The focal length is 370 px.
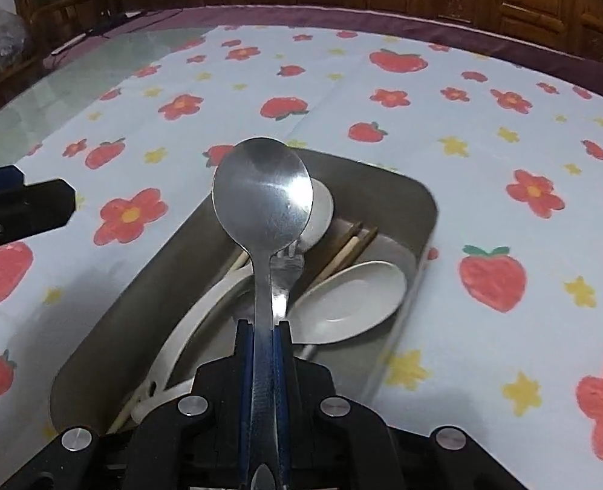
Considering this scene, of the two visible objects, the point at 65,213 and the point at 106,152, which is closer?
the point at 65,213

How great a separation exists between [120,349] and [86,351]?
24 millimetres

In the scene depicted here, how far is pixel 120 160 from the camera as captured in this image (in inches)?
13.44

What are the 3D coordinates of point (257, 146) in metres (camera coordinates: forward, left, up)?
(0.153, 0.018, 0.042)

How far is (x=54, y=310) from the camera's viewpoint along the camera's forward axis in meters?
0.22

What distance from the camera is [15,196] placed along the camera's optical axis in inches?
3.92

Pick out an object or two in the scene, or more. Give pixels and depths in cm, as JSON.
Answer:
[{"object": "metal spoon", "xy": [265, 203], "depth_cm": 15.0}, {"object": "steel tray", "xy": [410, 197], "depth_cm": 20.8}]

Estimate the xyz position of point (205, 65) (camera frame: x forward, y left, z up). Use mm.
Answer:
(488, 135, 263)

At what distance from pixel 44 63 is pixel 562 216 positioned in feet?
5.65

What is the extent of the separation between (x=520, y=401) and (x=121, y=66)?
720 millimetres

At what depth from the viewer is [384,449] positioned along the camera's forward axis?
6.6 centimetres

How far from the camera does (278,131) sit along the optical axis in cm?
34.4

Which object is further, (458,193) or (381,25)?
(381,25)

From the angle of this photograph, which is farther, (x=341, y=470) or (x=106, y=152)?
(x=106, y=152)

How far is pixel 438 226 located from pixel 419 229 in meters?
0.05

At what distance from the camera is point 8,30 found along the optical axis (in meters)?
1.10

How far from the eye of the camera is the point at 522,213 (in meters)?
0.25

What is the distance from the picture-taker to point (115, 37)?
73.9cm
